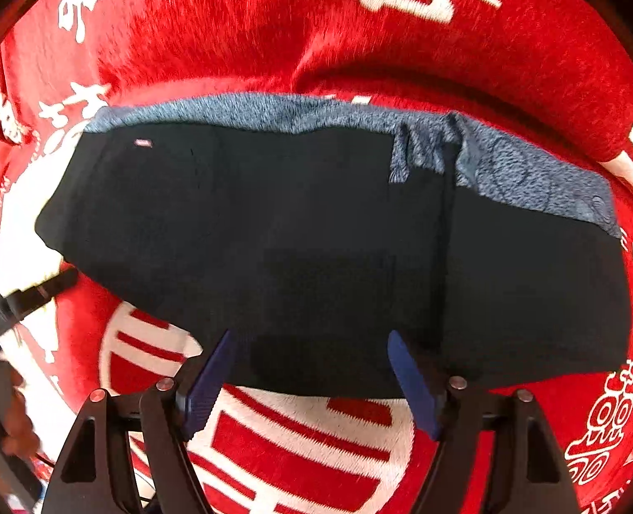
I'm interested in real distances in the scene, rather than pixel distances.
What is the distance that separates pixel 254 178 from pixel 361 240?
0.264ft

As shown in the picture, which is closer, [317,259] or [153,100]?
[317,259]

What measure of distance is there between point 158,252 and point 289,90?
0.618 feet

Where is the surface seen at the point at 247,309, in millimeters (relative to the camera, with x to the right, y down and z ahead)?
(-39, 30, 141)

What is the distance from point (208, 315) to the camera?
14.8 cm

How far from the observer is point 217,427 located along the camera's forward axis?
0.454ft

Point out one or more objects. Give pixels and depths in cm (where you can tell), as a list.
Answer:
- pants [316, 240]: 13.9 cm
- red blanket [400, 45]
- blue-grey waistband [274, 111]: 16.3 cm

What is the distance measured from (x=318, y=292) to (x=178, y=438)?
3.89 inches

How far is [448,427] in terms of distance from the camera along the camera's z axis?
5.4cm

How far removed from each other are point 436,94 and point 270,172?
0.517 ft

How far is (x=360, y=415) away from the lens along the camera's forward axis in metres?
0.127

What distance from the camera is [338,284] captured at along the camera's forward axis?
134 millimetres

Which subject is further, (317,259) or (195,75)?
(195,75)

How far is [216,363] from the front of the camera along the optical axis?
8.8cm

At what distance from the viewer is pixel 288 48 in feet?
0.563

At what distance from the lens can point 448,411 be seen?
61 mm

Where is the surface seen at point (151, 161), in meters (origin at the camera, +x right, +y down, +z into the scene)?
(-0.137, -0.081, 0.170)
